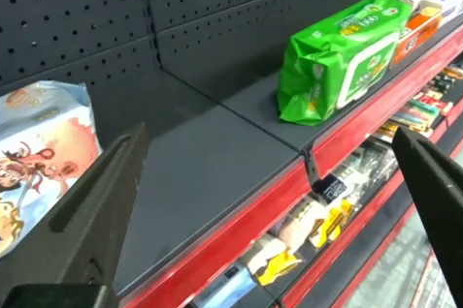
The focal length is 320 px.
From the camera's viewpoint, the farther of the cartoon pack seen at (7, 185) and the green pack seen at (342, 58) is the green pack.
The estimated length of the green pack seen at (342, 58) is 0.211 meters.
